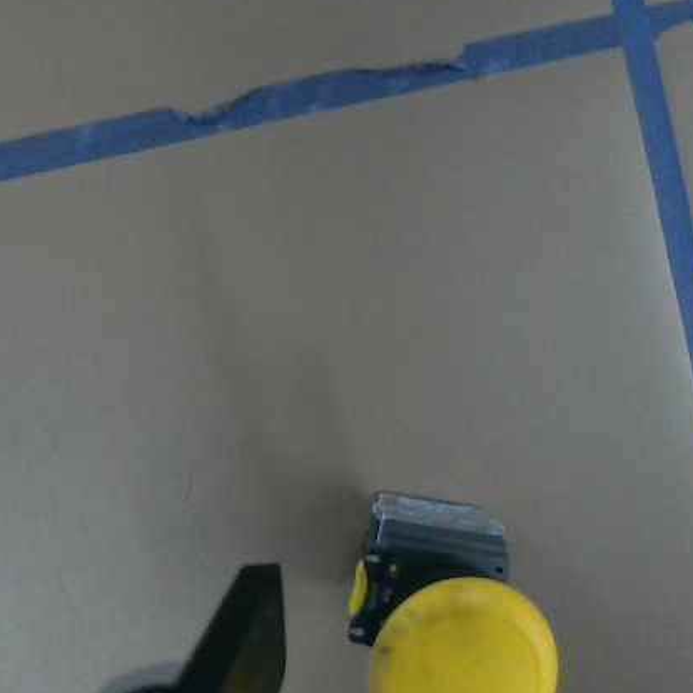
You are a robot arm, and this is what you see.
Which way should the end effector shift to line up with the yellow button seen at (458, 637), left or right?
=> Left
